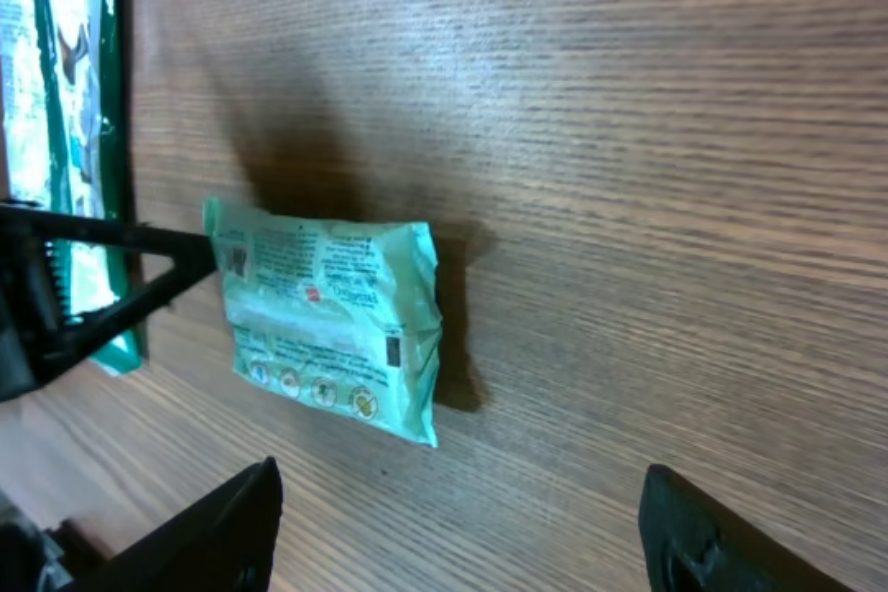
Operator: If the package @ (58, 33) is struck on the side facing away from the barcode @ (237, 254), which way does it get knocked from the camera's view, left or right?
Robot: right
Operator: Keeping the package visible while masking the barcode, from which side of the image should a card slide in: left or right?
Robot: right
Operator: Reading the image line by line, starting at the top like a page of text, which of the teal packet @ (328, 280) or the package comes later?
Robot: the teal packet
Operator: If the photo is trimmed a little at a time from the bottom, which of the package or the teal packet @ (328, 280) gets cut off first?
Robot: the teal packet
